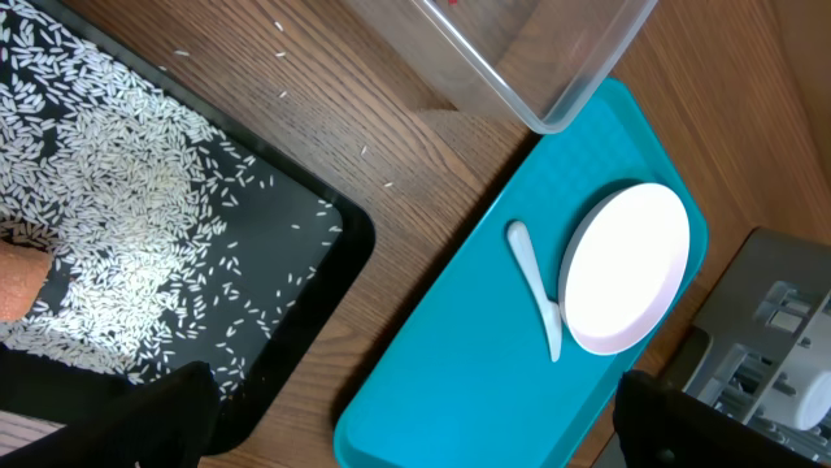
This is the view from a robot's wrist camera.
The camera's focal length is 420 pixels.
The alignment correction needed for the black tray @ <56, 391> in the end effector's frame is 20.2 cm left and 11.1 cm down.
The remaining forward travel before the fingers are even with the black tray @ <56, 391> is 10.1 cm.
